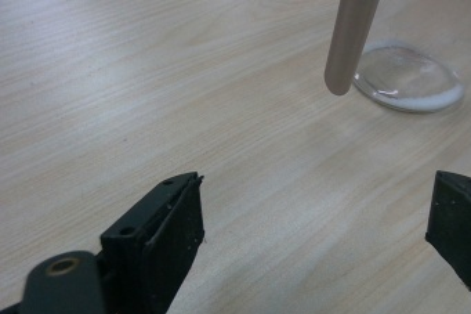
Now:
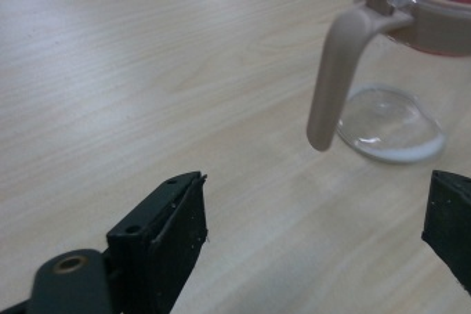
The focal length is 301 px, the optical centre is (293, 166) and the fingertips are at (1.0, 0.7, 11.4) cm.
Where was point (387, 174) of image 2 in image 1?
[405, 123]
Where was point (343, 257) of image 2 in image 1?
[362, 198]
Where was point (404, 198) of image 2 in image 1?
[422, 145]
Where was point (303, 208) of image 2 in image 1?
[320, 153]
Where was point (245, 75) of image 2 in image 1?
[258, 29]
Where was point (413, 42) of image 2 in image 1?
out of view
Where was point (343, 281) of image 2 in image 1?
[363, 220]
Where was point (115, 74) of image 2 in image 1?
[126, 29]
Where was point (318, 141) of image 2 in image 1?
[336, 87]
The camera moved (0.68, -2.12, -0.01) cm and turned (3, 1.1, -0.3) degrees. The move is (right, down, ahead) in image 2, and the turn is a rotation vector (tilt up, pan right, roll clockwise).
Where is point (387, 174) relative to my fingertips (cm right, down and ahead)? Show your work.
Same point in image 1: (405, 123)
Lens distortion: small
Without the rotation = (405, 123) rotated by (-3, -1.1, 0.3) degrees = (398, 140)
Disparity in y = 140 − 174 = -34 px
Pixels from centre = 140 − 166 = -26 px
Depth = (focal length × move down − pixels from centre × move ahead) ÷ disparity = (301 × (-2.12) − (-26) × (-0.01)) ÷ (-34) = (-638.12 − 0.26) ÷ (-34) = -638.38 ÷ (-34) = 18.8 cm
Right of the camera = (x − centre x) × depth ÷ focal length = (387 − 293) × 18.8 ÷ 301 = 5.9 cm
Down from the camera = (y − centre y) × depth ÷ focal length = (174 − 166) × 18.8 ÷ 301 = 0.5 cm
Offset = (right, down, depth) − fingertips = (5.9, 0.5, 18.8) − (1.0, 0.7, 11.4) = (4.9, -0.2, 7.4) cm
Would the fingertips close on that exact spot? no
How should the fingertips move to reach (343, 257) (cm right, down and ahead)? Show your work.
Same point in image 1: (362, 198)
Lens distortion: small
Without the rotation = (362, 198) rotated by (-3, -1.1, 0.3) degrees = (356, 214)
Disparity in y = 214 − 257 = -43 px
Pixels from centre = 214 − 166 = 48 px
Depth = (focal length × move down − pixels from centre × move ahead) ÷ disparity = (301 × (-2.12) − 48 × (-0.01)) ÷ (-43) = (-638.12 − (-0.48)) ÷ (-43) = -637.64 ÷ (-43) = 14.8 cm
Right of the camera = (x − centre x) × depth ÷ focal length = (343 − 293) × 14.8 ÷ 301 = 2.5 cm
Down from the camera = (y − centre y) × depth ÷ focal length = (257 − 166) × 14.8 ÷ 301 = 4.5 cm
Offset = (right, down, depth) − fingertips = (2.5, 4.5, 14.8) − (1.0, 0.7, 11.4) = (1.5, 3.8, 3.4) cm
Would the fingertips close on that exact spot? no
